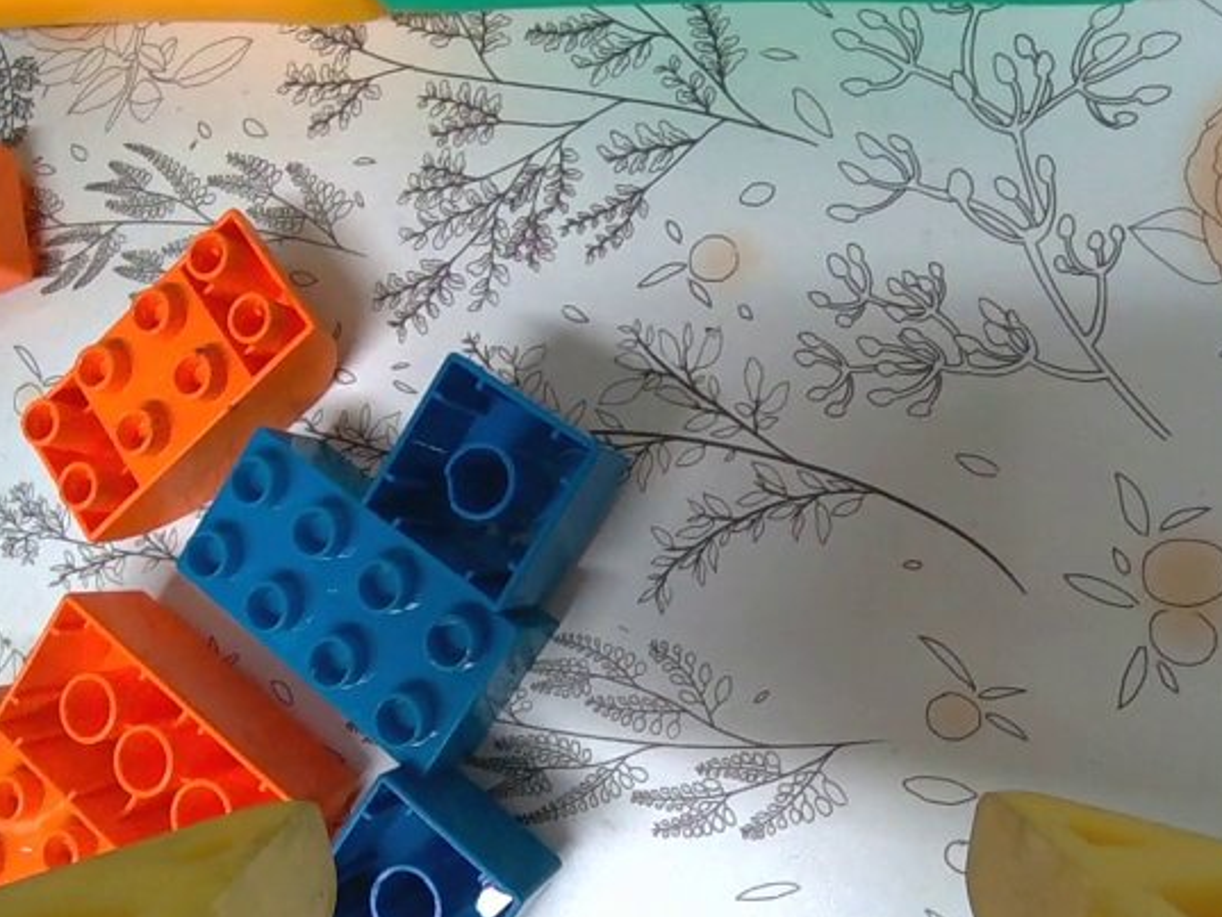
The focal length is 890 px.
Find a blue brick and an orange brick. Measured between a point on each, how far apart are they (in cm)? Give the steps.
Blue brick: at (492, 483), depth ≈ 15.2 cm
Orange brick: at (215, 358), depth ≈ 16.4 cm
Difference in the image plane ≈ 5.9 cm
Depth difference = 16.4 − 15.2 = 1.2 cm
Straight-line distance = √(difference in the image plane² + depth difference²) = √(5.9² + 1.2²) = 6.0 cm
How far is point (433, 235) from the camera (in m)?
0.177
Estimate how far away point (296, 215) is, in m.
0.186
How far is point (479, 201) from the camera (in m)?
0.175
